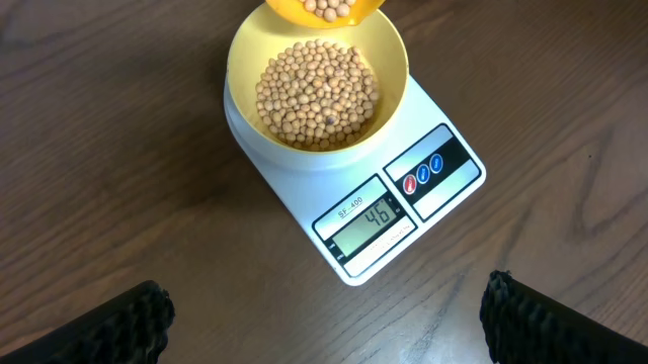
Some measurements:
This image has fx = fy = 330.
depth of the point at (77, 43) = 0.307 m.
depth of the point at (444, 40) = 0.317 m.
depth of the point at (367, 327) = 0.263 m.
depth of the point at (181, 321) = 0.260 m.
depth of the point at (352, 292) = 0.268 m.
